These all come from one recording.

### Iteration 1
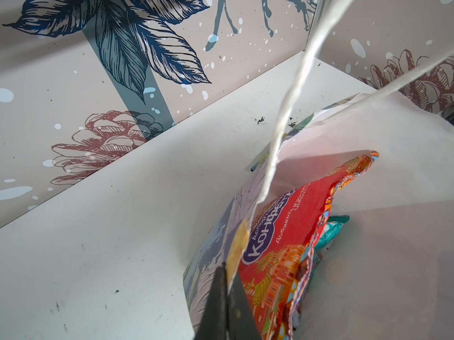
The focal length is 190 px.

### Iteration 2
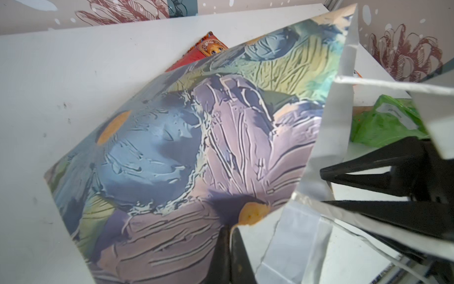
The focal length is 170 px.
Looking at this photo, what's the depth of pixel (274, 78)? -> Looks like 10.5cm.
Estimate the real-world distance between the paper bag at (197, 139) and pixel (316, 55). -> The distance is about 8.8cm.
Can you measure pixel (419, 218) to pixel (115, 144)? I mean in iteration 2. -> They're about 21.7cm apart.
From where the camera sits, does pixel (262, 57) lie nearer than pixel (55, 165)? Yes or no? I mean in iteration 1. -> no
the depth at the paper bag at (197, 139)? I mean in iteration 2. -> Close to 10.8cm.
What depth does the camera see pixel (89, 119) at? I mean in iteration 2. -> About 32.0cm.
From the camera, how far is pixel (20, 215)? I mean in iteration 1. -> 42.1cm, roughly.
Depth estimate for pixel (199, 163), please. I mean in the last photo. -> About 10.5cm from the camera.
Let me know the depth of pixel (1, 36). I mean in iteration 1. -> Its depth is about 26.0cm.
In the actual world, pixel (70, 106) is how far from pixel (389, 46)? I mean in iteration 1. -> Somewhere around 79.9cm.
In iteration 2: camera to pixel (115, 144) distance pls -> About 12.5cm from the camera.
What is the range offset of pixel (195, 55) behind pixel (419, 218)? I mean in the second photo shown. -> About 23.7cm further away.
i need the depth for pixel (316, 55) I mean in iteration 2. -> Depth: 10.1cm.
